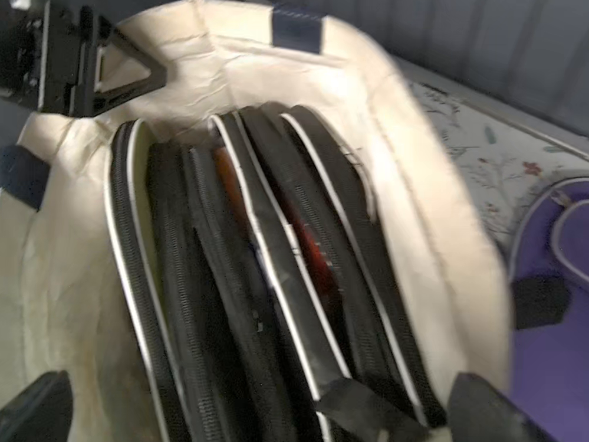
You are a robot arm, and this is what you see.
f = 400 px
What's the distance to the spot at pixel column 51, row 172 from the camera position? 256 millimeters
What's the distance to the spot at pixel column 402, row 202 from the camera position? 208 millimeters
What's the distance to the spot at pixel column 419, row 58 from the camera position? 550 millimeters
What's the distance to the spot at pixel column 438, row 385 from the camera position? 203 millimeters
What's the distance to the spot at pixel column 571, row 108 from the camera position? 461 millimeters
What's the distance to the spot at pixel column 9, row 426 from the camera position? 68 millimeters
